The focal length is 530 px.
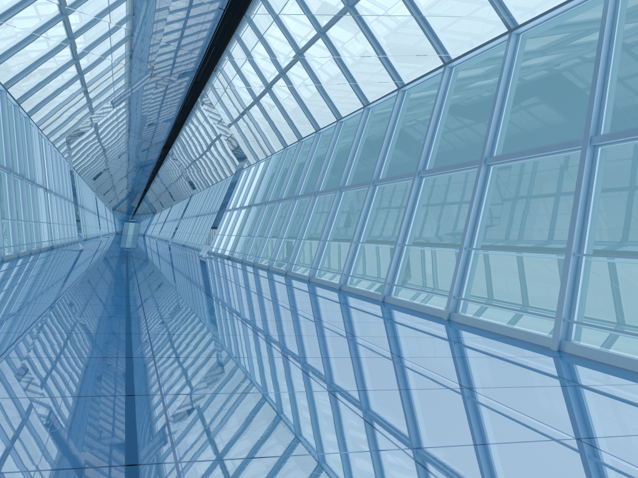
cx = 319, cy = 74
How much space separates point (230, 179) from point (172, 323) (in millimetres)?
27489

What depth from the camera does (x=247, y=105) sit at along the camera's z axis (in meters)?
12.2

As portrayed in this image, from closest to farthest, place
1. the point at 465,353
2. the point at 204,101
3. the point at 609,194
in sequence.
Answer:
the point at 465,353 → the point at 204,101 → the point at 609,194

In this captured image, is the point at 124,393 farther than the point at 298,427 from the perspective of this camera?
Yes

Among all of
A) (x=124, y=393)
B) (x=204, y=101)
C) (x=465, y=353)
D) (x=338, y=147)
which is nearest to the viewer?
(x=124, y=393)

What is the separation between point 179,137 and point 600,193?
144 ft

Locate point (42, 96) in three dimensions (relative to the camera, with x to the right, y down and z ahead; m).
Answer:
(-7.64, 0.59, 14.58)

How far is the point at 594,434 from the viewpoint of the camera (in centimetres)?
280

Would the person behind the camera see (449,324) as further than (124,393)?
Yes

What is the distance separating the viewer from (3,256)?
1231 centimetres

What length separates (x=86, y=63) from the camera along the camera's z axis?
10.4 meters

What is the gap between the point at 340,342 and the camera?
4.94m

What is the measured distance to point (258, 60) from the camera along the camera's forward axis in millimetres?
8759

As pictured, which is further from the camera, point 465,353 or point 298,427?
point 465,353

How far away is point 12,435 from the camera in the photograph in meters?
2.28

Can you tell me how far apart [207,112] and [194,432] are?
403 inches

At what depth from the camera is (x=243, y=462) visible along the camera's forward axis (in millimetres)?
2159

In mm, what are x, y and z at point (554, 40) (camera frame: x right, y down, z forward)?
(22687, -3346, 50883)

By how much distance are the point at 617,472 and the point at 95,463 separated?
7.27ft

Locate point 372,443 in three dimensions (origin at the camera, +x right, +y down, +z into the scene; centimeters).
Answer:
(25, 173, 247)

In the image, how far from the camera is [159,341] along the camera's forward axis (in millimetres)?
4446

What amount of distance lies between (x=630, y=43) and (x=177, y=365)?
58135mm

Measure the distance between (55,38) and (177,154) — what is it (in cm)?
1049
